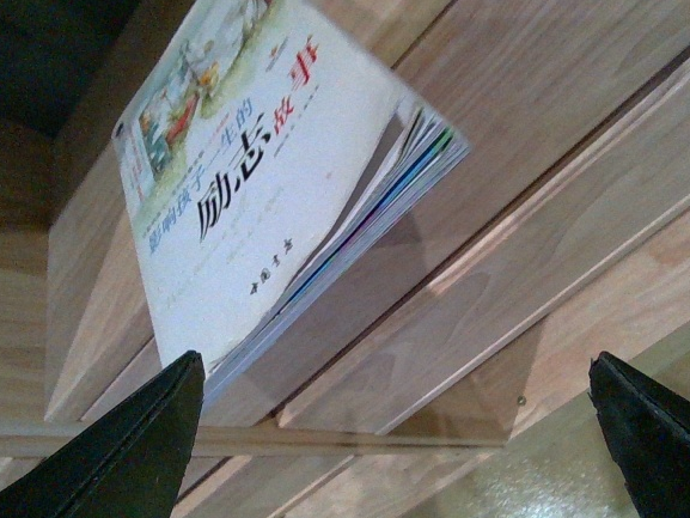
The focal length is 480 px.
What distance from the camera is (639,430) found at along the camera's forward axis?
0.084m

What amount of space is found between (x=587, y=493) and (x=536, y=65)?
66.3 centimetres

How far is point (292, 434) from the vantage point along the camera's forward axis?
1.360 feet

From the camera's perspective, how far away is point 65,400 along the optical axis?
0.875ft

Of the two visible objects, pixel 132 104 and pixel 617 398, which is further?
pixel 132 104

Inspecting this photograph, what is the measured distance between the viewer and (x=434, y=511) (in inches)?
31.74

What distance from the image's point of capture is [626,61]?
0.237m

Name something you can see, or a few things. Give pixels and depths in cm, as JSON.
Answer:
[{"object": "paperback", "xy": [272, 176], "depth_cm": 17.1}]

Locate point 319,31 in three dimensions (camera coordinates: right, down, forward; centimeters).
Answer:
(-0.9, -8.2, 17.3)

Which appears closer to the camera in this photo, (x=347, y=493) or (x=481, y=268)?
(x=481, y=268)

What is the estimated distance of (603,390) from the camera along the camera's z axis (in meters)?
0.095

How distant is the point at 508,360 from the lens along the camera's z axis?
79.3 cm

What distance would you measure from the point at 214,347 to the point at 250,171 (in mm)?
67

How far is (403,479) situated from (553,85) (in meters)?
0.804

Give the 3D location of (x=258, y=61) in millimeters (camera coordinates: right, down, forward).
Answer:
(-36, -83, 202)

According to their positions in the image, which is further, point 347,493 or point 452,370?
point 347,493

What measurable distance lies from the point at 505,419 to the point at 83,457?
79.5 centimetres

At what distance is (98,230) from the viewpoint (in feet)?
1.015
